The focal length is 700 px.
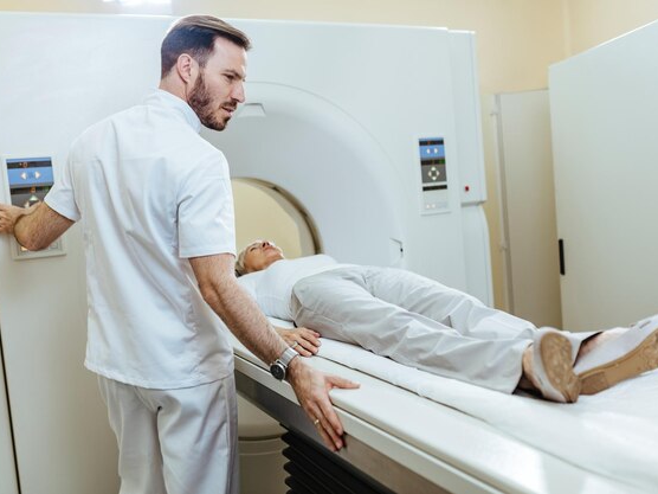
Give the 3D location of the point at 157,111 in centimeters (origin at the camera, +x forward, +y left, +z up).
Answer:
(152, 37, 29)

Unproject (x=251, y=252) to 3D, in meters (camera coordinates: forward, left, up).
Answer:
(2.56, 0.28, -0.02)

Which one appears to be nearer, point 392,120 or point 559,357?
point 559,357

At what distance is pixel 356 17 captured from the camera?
3.60 m

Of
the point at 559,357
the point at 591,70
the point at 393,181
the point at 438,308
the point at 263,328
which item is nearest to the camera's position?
the point at 559,357

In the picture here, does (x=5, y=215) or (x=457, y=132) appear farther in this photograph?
(x=457, y=132)

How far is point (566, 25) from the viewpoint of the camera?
405 cm

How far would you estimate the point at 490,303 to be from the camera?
2.66 m

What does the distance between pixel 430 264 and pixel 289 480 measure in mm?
985

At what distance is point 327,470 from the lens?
159 centimetres

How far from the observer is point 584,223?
2.94 metres

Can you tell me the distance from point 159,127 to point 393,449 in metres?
0.84

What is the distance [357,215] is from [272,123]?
42cm

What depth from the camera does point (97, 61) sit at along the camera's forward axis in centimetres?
199

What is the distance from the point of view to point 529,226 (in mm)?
3558

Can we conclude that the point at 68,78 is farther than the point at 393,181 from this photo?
No

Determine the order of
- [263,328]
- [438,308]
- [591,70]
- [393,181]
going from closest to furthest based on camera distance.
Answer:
1. [263,328]
2. [438,308]
3. [393,181]
4. [591,70]

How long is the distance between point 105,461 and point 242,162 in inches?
38.4

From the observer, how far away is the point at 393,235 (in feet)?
7.75

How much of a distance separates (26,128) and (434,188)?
132 cm

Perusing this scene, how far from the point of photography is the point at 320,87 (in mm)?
2253

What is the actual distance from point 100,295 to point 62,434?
0.68 m

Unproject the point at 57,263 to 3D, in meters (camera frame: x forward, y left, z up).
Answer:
(1.97, 0.76, -0.05)
